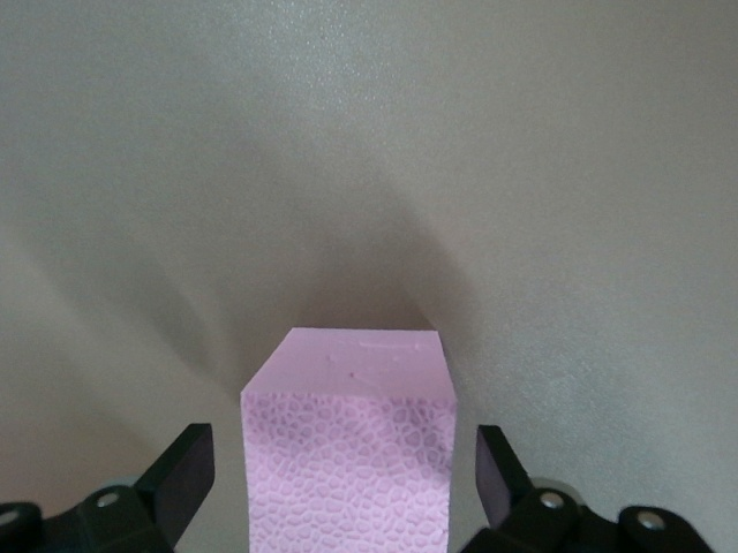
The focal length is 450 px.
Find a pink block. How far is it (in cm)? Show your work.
Location: (349, 409)
Edge pixels: (245, 440), (452, 440)
Span in pixels = 452 - 245 = 207 px
True span ~ 5.8 cm
Distance from the camera = focal length * true span / span in pixels = 450 * 5.8 / 207 = 12.6 cm
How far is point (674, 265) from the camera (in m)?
0.17
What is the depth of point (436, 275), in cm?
17.7
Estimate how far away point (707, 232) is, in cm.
16.9
